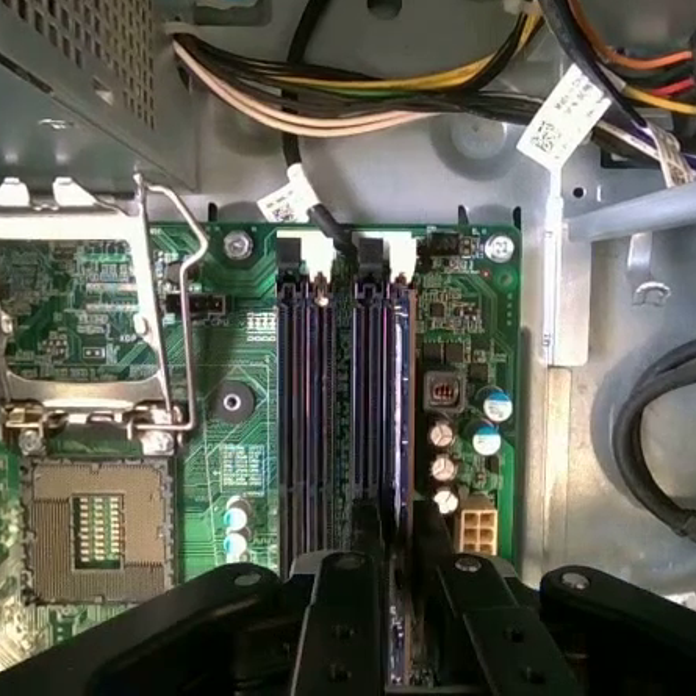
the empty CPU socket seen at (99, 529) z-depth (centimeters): 17.2
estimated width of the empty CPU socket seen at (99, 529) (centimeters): 4.0
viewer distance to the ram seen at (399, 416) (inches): 6.1
